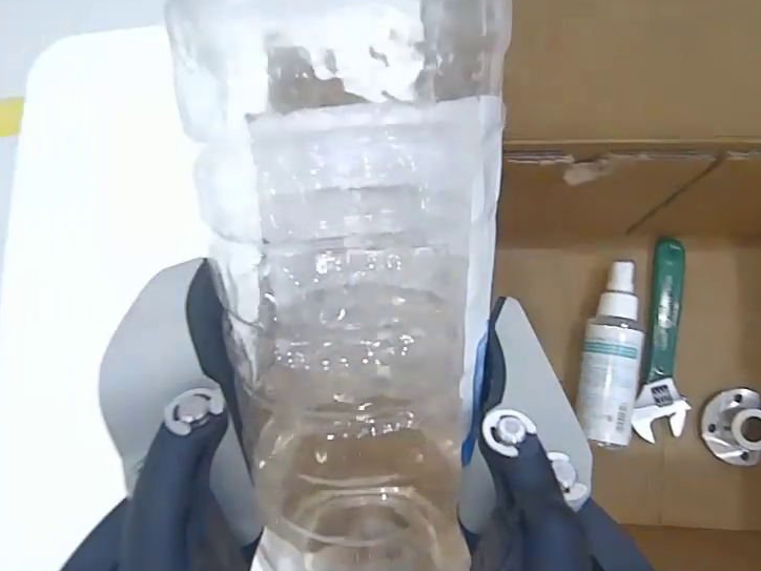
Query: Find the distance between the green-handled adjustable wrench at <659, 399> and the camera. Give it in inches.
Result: Depth: 14.5 in.
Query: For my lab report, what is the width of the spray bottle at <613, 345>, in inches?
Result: About 1.5 in across.
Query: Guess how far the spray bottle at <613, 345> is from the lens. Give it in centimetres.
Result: Estimated at 35.5 cm.
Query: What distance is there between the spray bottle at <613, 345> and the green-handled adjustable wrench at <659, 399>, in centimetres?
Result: That's roughly 6.1 cm.
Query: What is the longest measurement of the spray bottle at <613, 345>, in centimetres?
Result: About 13.6 cm.
